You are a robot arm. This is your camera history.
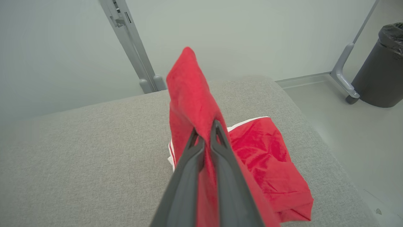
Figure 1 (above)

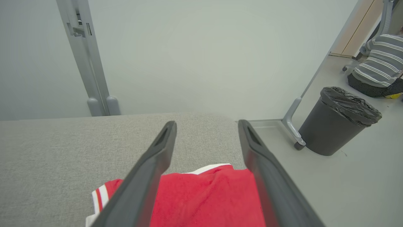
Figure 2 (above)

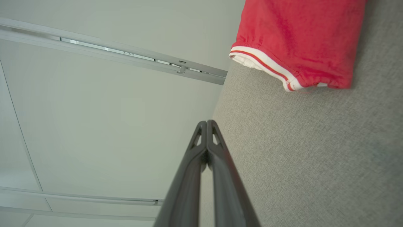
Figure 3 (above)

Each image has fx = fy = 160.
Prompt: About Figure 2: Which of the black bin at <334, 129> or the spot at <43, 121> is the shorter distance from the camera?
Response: the spot at <43, 121>

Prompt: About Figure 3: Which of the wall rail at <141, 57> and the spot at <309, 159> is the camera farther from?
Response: the wall rail at <141, 57>

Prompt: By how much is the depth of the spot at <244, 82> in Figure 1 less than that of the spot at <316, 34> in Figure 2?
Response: 25.5 centimetres

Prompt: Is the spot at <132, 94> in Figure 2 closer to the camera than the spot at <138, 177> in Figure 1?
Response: no

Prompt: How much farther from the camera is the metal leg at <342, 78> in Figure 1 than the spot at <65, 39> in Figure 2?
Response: 41.0 centimetres

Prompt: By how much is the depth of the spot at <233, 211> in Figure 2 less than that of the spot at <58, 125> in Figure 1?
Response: 20.8 centimetres

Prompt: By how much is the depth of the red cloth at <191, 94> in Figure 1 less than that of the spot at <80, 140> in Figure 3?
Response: 73.5 centimetres

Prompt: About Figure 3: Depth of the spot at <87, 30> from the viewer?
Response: 62.1 centimetres

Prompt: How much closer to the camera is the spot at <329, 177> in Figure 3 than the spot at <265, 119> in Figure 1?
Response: 16.8 centimetres

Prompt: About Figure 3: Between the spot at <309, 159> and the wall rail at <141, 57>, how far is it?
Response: 71.3 centimetres

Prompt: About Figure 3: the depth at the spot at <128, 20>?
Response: 62.4 centimetres

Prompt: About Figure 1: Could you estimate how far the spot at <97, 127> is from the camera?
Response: 37.4 centimetres

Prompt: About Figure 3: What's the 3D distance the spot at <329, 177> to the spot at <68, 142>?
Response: 109.4 centimetres

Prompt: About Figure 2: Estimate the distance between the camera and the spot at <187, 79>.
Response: 66.6 centimetres

